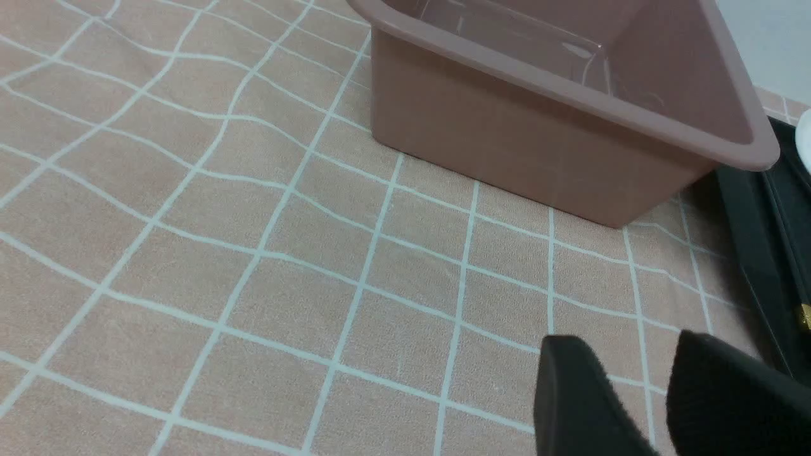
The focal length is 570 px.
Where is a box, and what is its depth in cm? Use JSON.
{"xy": [507, 145], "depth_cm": 30.6}
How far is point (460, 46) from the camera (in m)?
0.256
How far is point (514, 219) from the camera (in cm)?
32.7
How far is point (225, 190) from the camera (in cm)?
27.6
